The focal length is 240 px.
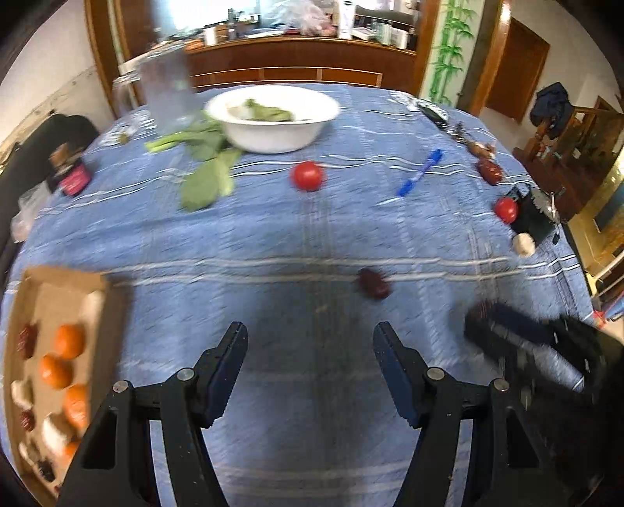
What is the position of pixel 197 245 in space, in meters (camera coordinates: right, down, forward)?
(-0.097, -0.014, 0.189)

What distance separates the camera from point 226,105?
0.234m

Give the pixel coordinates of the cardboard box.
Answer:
[23,312]

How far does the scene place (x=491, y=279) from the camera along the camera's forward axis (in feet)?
0.588

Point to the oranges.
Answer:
[69, 341]

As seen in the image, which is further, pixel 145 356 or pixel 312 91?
pixel 312 91

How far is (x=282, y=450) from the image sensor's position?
0.116 m

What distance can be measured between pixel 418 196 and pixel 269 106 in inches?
8.71

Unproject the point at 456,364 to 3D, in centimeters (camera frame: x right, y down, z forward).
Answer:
(10.9, 7.6, 14.4)

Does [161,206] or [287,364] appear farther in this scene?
[161,206]

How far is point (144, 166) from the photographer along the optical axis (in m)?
0.254

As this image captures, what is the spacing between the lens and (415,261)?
18.9cm

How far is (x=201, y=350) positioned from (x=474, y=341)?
0.605ft

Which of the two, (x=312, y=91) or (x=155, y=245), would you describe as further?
(x=312, y=91)

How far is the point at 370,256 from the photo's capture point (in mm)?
191

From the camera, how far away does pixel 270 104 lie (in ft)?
0.886

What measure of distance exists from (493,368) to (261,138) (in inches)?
12.10

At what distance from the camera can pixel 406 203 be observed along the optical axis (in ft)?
0.703

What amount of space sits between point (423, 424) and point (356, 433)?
0.296 feet
